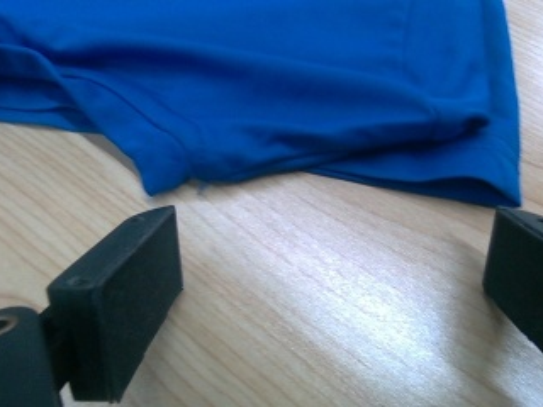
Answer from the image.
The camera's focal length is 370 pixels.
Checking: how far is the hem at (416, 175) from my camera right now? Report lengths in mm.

105 millimeters

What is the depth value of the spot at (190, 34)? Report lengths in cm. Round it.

14 centimeters

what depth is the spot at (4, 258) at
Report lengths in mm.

113 millimeters

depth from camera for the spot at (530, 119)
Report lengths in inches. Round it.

5 inches

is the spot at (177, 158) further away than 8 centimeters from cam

yes

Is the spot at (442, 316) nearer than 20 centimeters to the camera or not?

yes

